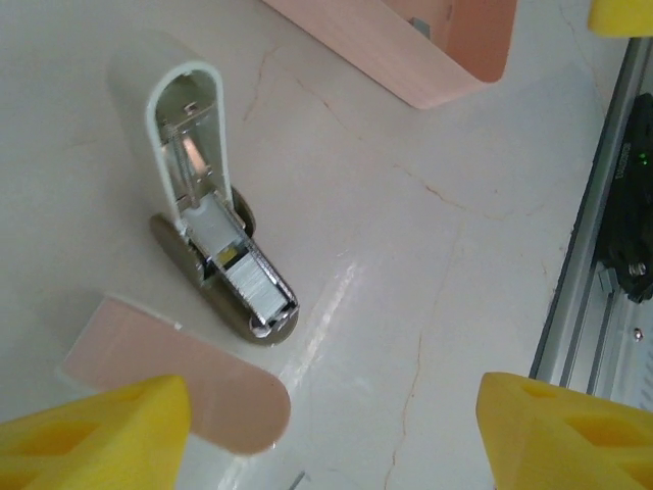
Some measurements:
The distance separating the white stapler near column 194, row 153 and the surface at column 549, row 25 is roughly 32.8 cm.
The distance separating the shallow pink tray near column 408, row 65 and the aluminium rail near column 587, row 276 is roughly 20.9 cm.
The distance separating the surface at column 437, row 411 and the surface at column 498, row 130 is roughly 17.9 cm.
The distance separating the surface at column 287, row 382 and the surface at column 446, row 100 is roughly 15.9 cm.
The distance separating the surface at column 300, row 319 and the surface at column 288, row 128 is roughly 8.5 cm.
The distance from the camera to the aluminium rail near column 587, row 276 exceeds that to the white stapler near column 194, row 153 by 17.3 cm.
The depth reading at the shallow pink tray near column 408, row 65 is 18.9 cm.
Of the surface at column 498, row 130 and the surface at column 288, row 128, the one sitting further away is the surface at column 498, row 130.
